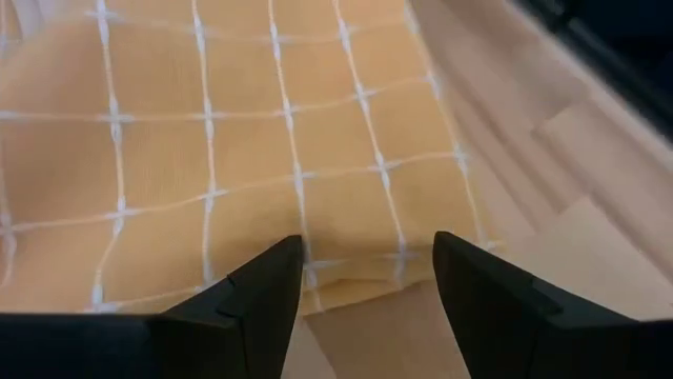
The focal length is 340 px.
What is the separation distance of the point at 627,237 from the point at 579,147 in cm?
4.8

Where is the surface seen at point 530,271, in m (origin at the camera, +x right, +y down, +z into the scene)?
(0.084, 0.034, 0.148)

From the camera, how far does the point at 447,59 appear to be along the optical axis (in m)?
0.192

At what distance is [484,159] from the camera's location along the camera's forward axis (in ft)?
0.555

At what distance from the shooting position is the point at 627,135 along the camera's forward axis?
17.5 cm

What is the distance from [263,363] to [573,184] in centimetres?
16.8

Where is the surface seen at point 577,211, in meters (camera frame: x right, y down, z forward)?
(0.114, 0.008, 0.161)

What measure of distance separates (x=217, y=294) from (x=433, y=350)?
3.84 inches

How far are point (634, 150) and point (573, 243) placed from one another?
0.065 meters

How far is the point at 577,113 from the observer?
0.181 m

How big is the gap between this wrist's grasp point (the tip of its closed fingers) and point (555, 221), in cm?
10.4

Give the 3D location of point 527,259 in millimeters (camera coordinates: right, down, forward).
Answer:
(83, 29, 150)

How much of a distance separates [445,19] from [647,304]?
0.583 ft

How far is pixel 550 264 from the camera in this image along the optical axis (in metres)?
0.150

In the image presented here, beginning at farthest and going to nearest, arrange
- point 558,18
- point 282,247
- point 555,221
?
point 558,18
point 555,221
point 282,247

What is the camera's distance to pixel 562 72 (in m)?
0.190

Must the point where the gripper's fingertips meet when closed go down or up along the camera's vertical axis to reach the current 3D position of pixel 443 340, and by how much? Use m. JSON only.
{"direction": "down", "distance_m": 0.038}

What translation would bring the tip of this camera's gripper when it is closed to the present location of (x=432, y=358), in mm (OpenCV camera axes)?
(26, 44, 21)

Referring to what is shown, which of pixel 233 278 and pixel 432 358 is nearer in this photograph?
pixel 233 278

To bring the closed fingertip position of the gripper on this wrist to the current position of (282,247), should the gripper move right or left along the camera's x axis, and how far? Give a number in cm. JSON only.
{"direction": "left", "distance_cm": 2.5}

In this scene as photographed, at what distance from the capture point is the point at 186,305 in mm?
62

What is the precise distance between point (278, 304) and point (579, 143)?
0.580 ft

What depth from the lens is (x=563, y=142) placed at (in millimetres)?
174

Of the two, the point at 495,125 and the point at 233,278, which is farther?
the point at 495,125

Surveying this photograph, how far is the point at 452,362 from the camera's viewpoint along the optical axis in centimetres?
13.0

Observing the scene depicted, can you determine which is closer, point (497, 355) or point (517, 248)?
point (497, 355)

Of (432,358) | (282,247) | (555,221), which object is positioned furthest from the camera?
(555,221)
